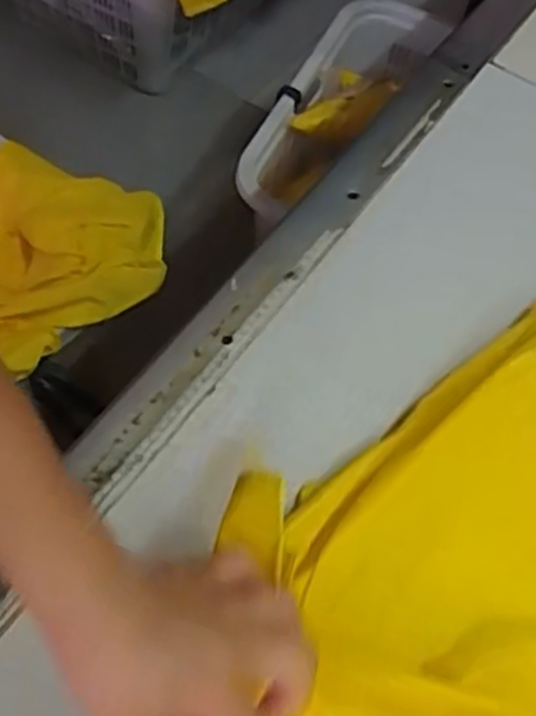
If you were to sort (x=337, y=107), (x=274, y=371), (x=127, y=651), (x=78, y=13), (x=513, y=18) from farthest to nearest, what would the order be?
1. (x=78, y=13)
2. (x=337, y=107)
3. (x=513, y=18)
4. (x=274, y=371)
5. (x=127, y=651)

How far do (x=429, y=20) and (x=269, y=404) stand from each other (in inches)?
45.02

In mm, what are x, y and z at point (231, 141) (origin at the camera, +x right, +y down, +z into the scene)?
(-82, -495, 1808)

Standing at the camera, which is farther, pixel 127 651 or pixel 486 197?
pixel 486 197

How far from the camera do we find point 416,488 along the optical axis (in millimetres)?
544

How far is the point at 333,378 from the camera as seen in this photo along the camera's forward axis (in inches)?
23.82

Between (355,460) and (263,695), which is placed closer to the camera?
(263,695)

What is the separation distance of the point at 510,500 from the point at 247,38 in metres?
1.728

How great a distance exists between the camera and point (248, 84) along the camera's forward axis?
76.01 inches

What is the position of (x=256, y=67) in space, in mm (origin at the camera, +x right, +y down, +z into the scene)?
(-27, -724, 1952)

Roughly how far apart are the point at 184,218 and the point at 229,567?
60.95 inches

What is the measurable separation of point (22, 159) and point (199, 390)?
0.764m

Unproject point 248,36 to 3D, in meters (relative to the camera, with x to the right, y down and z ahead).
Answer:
(-0.049, -0.823, 1.997)

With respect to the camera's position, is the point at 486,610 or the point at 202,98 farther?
the point at 202,98

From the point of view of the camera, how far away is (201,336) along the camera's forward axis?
615 millimetres

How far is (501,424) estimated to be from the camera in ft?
1.821

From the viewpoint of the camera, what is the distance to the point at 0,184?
47.91 inches

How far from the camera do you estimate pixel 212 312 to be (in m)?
0.628

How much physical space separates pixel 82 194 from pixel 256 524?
82.9 centimetres

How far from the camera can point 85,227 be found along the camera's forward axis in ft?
3.715

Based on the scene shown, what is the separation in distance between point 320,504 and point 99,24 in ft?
4.920

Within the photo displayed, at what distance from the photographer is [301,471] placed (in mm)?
563

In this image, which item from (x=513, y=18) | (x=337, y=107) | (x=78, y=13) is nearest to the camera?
(x=513, y=18)
